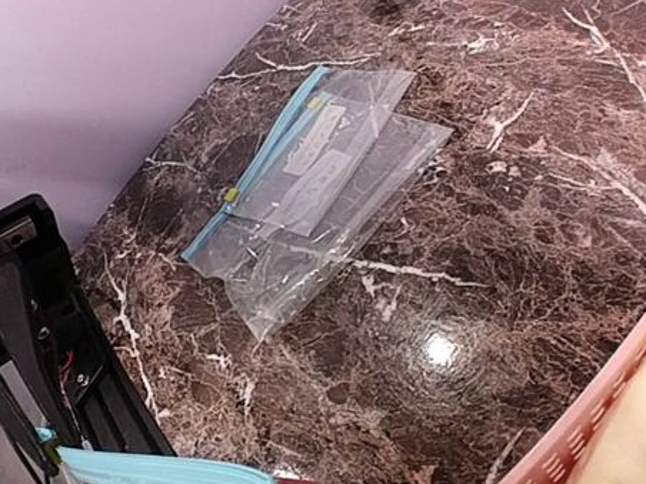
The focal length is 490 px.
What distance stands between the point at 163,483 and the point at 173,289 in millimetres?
386

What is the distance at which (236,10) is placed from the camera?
73.0cm

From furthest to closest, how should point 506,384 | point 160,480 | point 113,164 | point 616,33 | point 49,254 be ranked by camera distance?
point 113,164 > point 616,33 > point 506,384 > point 49,254 > point 160,480

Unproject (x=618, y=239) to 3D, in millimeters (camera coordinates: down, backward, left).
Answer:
(-5, -271, -186)

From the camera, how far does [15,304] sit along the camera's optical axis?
157 millimetres

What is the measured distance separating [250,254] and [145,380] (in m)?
0.157

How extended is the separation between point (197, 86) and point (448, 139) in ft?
1.594

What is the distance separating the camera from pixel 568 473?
0.186 m

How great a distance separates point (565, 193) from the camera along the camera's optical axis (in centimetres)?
30.8

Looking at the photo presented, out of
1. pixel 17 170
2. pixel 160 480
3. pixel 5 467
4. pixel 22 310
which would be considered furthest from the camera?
pixel 17 170

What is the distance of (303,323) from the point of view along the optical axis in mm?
367

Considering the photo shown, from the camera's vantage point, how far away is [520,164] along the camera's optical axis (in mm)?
340

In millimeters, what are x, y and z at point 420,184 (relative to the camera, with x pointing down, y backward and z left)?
(-45, -378, -77)

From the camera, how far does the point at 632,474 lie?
0.146 meters

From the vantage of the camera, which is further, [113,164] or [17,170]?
[113,164]

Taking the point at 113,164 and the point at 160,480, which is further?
the point at 113,164

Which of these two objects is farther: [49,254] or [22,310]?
[49,254]

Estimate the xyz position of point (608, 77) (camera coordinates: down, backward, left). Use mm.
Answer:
(-135, -336, -229)

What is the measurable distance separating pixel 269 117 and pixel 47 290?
1.281 ft

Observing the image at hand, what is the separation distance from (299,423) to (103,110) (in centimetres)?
55.1

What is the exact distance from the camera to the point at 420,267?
0.339 meters

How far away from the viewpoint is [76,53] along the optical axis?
1.958 ft

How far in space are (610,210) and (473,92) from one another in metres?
0.171
